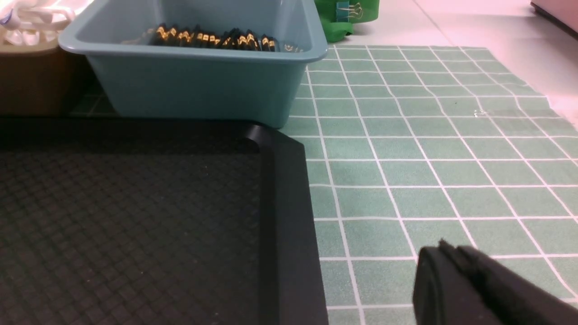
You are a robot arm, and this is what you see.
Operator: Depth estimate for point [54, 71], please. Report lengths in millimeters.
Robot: 373
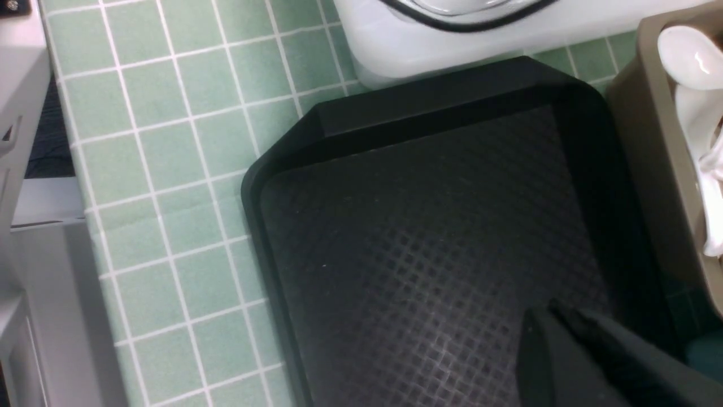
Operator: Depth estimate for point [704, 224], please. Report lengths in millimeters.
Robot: 339
